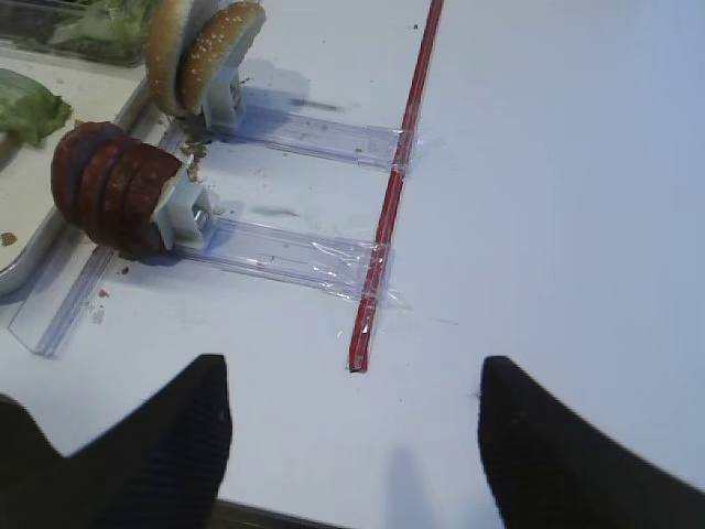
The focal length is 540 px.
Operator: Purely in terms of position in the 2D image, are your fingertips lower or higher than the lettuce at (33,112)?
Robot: In the 2D image, the fingertips appear lower than the lettuce at (33,112).
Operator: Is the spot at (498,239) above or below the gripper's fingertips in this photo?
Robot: The spot at (498,239) appears above the gripper's fingertips in the photo.
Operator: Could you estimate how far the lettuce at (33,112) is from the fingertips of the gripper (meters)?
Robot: That's about 0.363 m.
